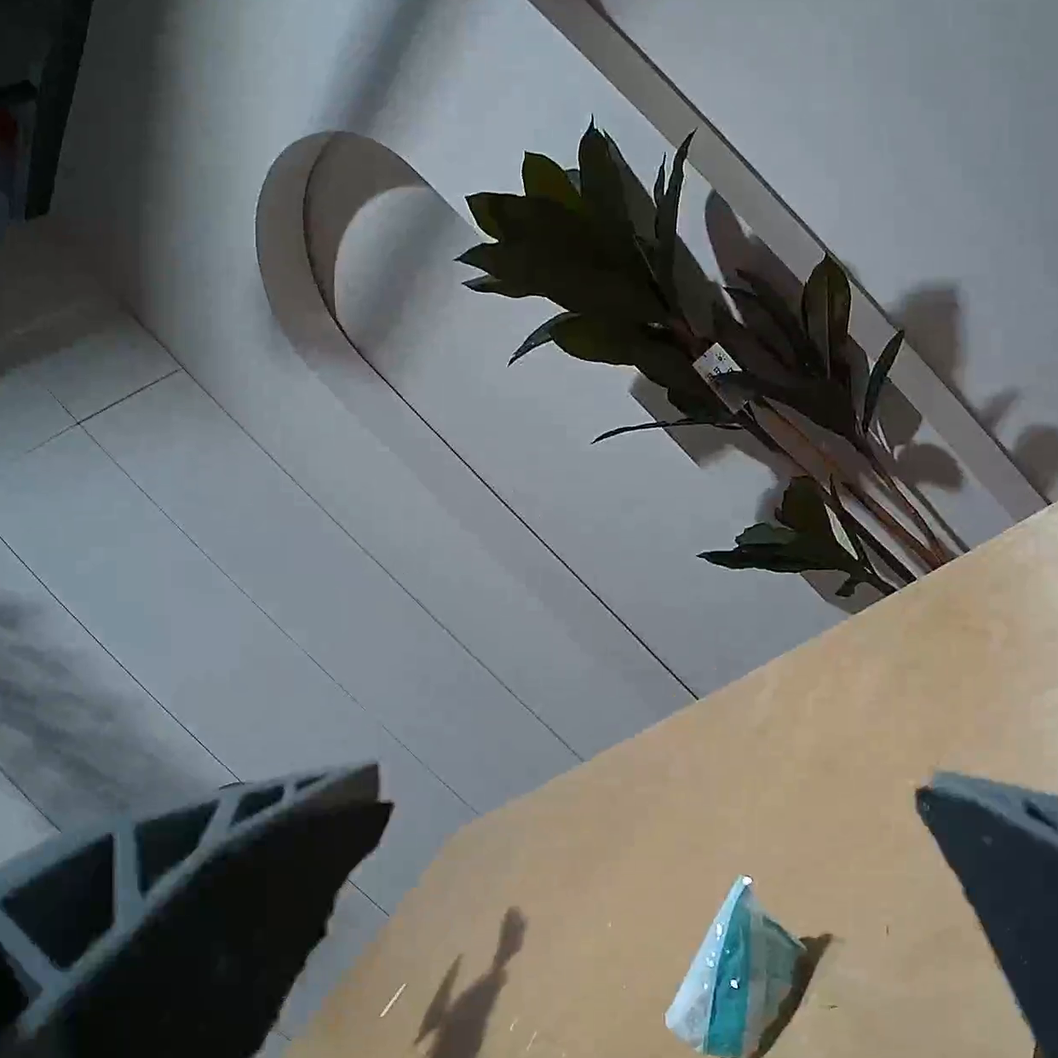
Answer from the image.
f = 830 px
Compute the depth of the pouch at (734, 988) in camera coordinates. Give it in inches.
15.5 inches

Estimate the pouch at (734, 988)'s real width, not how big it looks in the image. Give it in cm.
5.4 centimeters

